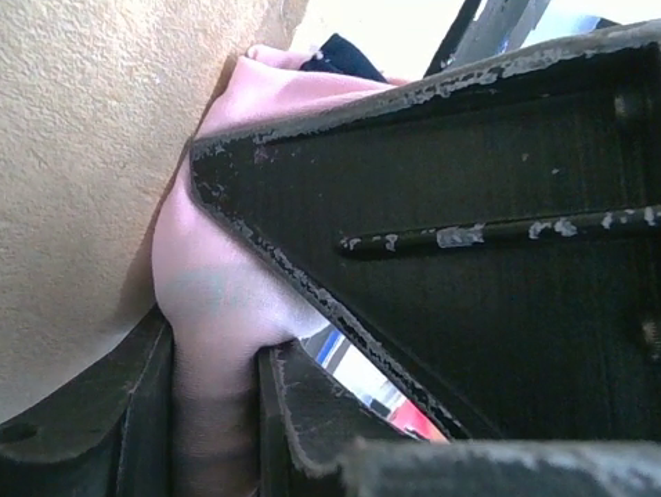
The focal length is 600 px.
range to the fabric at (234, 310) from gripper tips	3.6cm
